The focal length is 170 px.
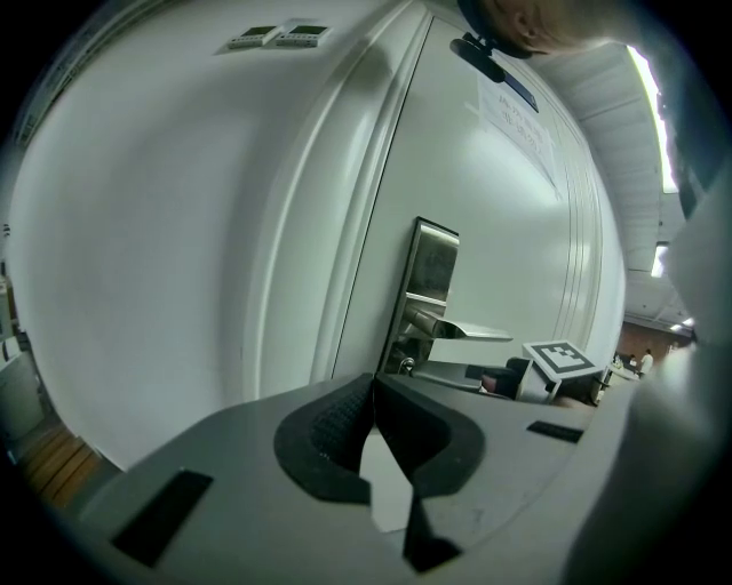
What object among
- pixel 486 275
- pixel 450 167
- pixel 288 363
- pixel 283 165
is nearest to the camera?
pixel 283 165

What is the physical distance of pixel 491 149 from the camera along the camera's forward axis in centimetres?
22.4

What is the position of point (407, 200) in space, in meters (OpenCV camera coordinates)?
(0.049, -0.117, 0.204)

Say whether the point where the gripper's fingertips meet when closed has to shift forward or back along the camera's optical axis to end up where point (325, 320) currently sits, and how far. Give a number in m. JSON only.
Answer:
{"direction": "forward", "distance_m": 0.085}

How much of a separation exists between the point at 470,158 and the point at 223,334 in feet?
1.433

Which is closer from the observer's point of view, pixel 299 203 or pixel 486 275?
pixel 299 203

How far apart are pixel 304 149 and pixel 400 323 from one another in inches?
8.99

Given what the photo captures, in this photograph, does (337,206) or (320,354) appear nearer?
(337,206)

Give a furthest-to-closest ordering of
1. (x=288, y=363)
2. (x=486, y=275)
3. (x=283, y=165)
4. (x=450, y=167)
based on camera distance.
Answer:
(x=486, y=275) > (x=450, y=167) > (x=288, y=363) > (x=283, y=165)

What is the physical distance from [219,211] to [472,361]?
1.429 feet

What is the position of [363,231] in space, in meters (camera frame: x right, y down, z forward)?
(-0.007, -0.071, 0.196)

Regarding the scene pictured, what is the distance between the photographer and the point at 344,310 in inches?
8.01

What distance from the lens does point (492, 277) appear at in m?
0.252

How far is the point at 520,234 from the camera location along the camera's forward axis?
26.0cm

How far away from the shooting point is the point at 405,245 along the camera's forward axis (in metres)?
0.210

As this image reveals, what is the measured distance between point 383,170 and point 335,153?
64 mm

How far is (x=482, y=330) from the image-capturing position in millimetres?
177

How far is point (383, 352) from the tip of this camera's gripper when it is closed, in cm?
11.2

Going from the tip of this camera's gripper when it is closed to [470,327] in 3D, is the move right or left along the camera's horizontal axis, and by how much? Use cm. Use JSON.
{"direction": "right", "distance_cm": 10.6}

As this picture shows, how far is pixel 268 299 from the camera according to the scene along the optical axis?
15.9 cm

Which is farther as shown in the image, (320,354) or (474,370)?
(320,354)

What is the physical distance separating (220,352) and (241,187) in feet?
0.654

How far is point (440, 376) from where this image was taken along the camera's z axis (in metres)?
0.159

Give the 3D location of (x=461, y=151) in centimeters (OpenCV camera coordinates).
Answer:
(14.7, -22.5, 21.2)

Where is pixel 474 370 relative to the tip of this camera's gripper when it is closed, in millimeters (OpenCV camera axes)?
(96, 25, 37)

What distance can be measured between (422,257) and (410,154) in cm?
14.6

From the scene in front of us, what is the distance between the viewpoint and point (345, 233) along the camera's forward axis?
0.615ft
